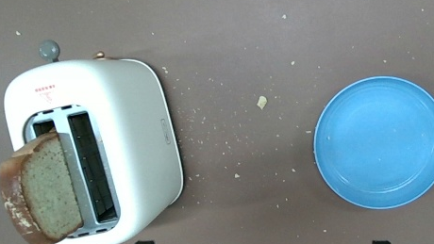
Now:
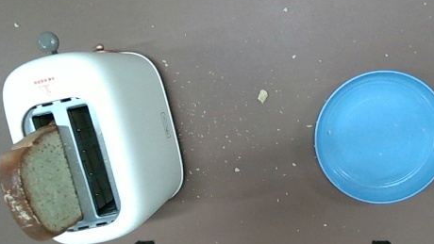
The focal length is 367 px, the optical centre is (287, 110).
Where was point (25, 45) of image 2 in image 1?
[26, 53]
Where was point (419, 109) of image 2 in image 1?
[417, 115]
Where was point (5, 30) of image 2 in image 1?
[6, 38]
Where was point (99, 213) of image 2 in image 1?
[99, 220]
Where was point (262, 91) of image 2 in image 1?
[262, 98]
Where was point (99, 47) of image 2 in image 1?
[100, 54]
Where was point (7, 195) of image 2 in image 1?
[7, 202]
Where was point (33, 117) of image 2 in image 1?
[34, 124]
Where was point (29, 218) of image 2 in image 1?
[29, 225]
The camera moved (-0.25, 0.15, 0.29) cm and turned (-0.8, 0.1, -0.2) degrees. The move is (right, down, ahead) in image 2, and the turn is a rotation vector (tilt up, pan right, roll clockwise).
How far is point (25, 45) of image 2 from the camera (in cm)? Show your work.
Match in image 1: (26, 53)
Lens distortion: too large to triangulate
Estimated depth ≈ 55.5 cm
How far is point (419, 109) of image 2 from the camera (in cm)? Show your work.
Match in image 1: (417, 115)
Lens distortion: small
Without the rotation = (417, 115) rotated by (0.8, -0.1, 0.2) degrees = (416, 110)
Parallax in x = 416 − 419 = -3 px, too small to triangulate
Estimated depth ≈ 54.2 cm
